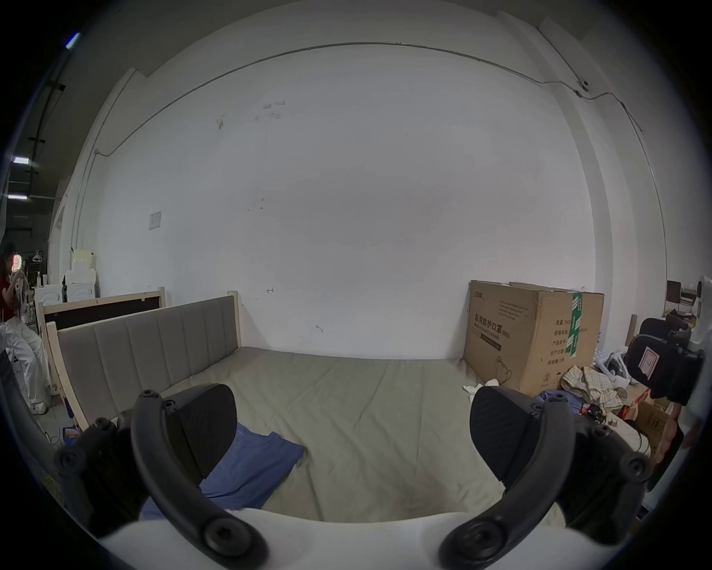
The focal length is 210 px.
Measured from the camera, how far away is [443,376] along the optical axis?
3.175ft

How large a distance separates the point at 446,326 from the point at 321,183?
1181 millimetres

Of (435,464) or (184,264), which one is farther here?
(184,264)

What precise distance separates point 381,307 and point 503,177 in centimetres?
122.7

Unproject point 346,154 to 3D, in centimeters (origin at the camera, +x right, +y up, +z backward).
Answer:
(-6.6, 84.5, -118.3)

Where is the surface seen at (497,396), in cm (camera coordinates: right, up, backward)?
(5.7, -4.5, -6.6)

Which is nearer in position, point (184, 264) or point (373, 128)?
point (373, 128)

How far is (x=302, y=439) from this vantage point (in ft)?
1.757

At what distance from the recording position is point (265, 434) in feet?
1.740

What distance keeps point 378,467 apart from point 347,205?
1.256 meters

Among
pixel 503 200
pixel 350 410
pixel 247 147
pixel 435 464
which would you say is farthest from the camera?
pixel 247 147

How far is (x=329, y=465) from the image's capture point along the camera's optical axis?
438 millimetres

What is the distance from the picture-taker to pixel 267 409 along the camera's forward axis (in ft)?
2.186

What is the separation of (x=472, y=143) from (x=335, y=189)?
3.319 feet

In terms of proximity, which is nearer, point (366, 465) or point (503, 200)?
point (366, 465)

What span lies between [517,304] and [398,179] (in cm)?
95.6

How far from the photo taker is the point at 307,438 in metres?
0.543

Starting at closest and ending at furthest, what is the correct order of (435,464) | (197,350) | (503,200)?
1. (435,464)
2. (197,350)
3. (503,200)

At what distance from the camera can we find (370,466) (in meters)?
0.438

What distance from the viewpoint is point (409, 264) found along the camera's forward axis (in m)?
1.202

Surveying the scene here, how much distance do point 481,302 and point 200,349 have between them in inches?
61.00

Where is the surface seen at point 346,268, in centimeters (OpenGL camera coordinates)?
(-6.0, 10.0, -123.5)

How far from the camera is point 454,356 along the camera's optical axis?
3.987 ft
